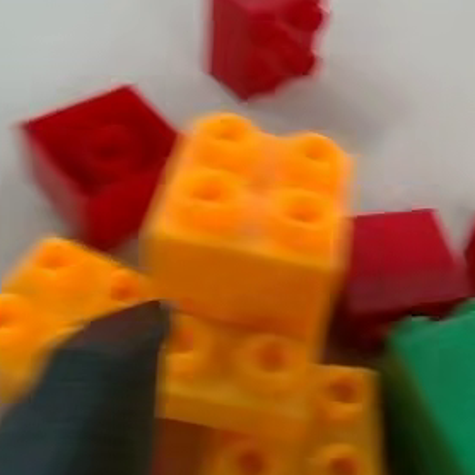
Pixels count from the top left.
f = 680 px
From the camera, how far is the yellow brick seen at <245, 236>? Tell me briefly.
=> The yellow brick seen at <245, 236> sits about 0.111 meters away.
Width across the yellow brick seen at <245, 236>, please. Tell me briefly.
=> The yellow brick seen at <245, 236>: about 0.032 meters.
